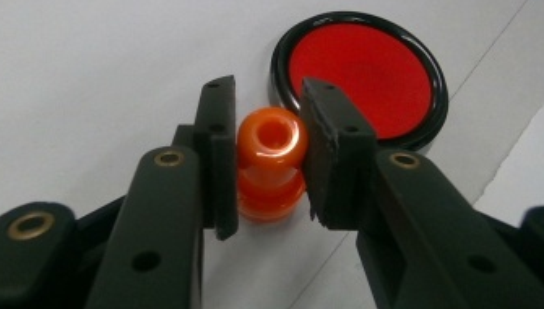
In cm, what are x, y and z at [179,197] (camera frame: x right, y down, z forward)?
(-1.7, 0.8, 6.3)

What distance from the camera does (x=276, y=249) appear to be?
115 mm

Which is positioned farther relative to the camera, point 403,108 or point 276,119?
point 403,108

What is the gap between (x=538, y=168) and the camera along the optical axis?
0.472ft

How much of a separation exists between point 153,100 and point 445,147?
0.115m

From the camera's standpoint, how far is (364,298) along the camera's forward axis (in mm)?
113

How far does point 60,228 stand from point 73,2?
0.134 meters

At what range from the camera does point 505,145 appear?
14.6 centimetres

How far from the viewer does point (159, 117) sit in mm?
129

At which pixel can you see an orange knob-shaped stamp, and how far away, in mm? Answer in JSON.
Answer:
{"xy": [272, 160], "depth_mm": 94}

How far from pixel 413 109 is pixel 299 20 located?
66mm

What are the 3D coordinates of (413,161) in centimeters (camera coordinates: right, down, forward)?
(3.0, 0.2, 7.8)

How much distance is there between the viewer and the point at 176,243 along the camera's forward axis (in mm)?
53

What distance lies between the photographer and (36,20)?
14.1 centimetres

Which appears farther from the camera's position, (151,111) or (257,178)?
(151,111)

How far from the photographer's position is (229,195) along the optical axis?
0.270 ft

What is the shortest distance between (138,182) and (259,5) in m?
0.123

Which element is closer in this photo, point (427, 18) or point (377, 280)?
point (377, 280)
